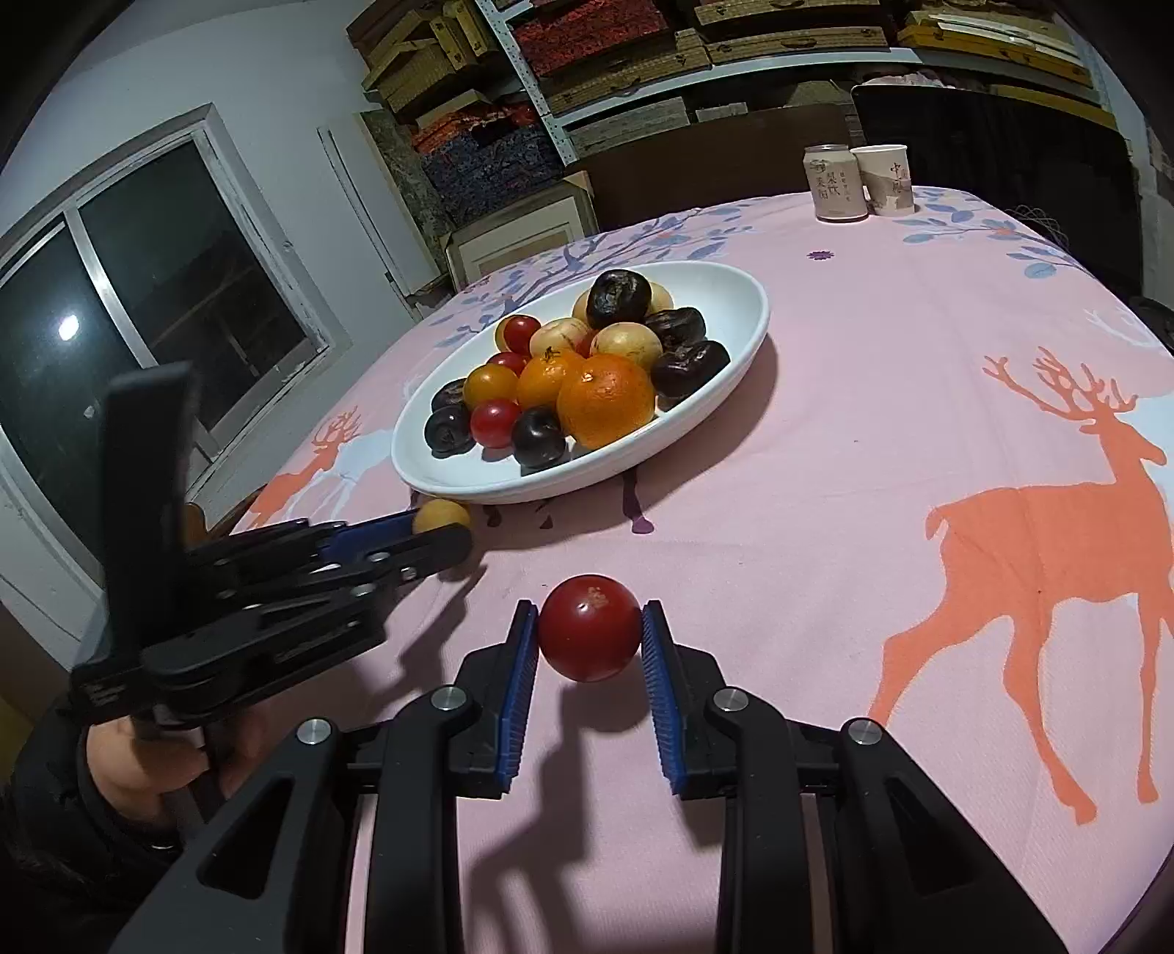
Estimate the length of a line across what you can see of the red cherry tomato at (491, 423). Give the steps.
True span ≈ 2.8 cm
Edges: (485, 446), (500, 398)
Span in the image = √((500 − 485)² + (446 − 398)²) = 50 px
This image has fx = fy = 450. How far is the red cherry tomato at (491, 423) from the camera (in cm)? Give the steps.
Distance from the camera = focal length × true span / span in the image = 450 × 2.8 / 50 = 25.2 cm
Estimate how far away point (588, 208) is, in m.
1.209
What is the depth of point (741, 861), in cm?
4.3
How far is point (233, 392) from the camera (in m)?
1.070
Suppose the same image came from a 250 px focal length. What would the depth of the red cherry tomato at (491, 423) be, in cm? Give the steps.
Distance from the camera = focal length × true span / span in the image = 250 × 2.8 / 50 = 14.0 cm
